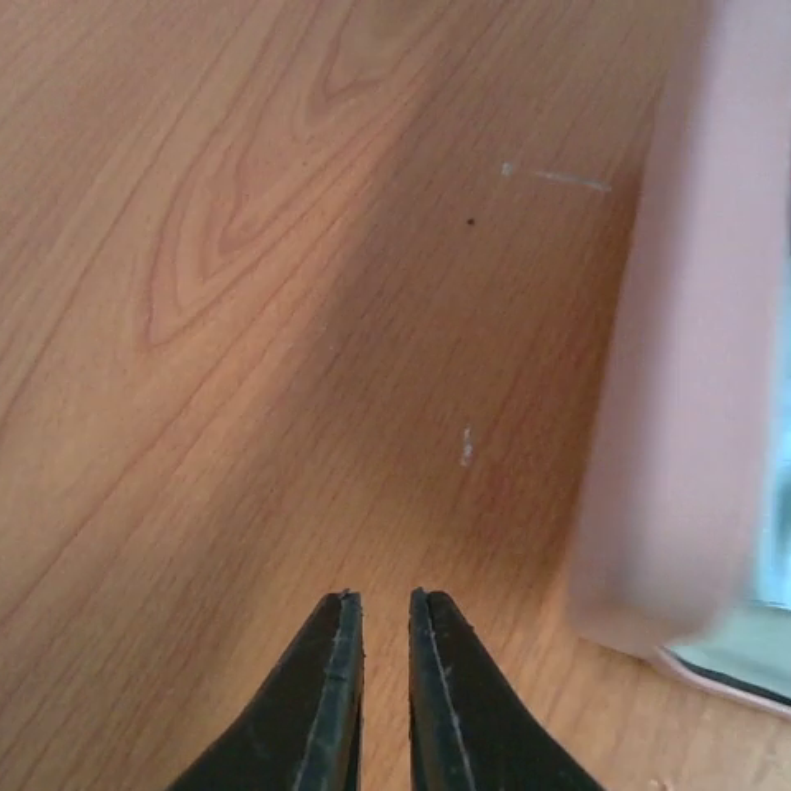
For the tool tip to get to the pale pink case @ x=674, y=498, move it 34 millimeters to the right, 29 millimeters up and 7 millimeters back.
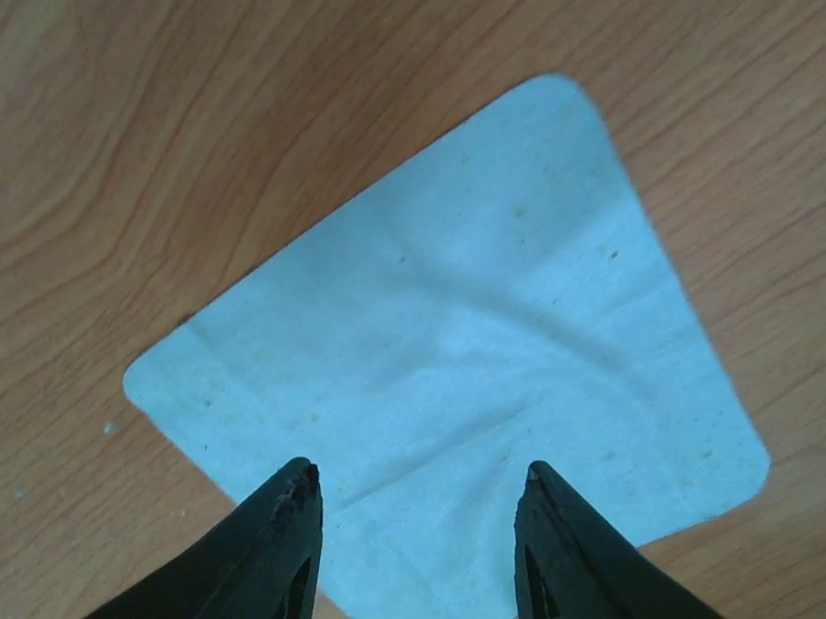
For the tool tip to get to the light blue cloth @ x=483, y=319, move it 16 millimeters to the right, 10 millimeters up and 44 millimeters forward.
